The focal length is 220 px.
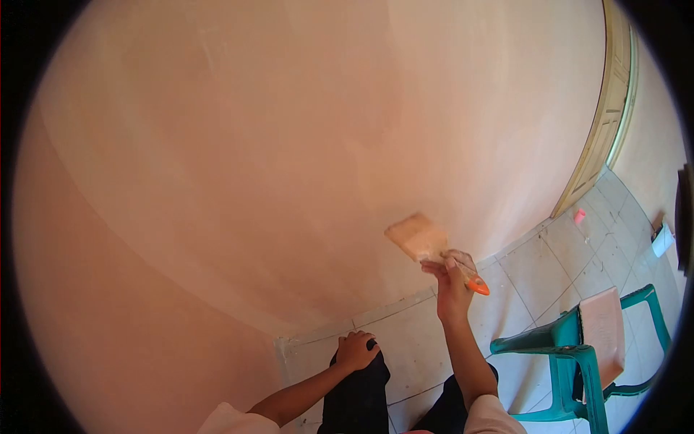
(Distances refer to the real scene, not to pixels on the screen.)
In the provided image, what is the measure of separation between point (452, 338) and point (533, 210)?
2.793 feet

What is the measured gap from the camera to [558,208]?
91.1cm

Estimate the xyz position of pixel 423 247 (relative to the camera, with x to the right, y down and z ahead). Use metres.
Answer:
(0.123, 0.048, 0.376)

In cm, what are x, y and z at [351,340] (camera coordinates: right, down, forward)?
(-0.4, 35.4, 59.0)

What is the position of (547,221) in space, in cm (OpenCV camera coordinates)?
(121.3, 0.8, 98.9)

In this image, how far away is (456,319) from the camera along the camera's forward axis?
0.34 metres

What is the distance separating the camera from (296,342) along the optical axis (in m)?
0.90

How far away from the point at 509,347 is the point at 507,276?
1.389 feet

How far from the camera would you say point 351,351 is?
0.55m

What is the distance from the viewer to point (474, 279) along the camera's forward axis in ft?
1.06

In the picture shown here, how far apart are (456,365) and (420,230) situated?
30.7cm

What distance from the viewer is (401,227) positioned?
1.348 ft

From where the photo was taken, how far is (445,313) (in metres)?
0.35

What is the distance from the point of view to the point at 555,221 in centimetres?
97.8

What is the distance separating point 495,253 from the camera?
3.086 ft
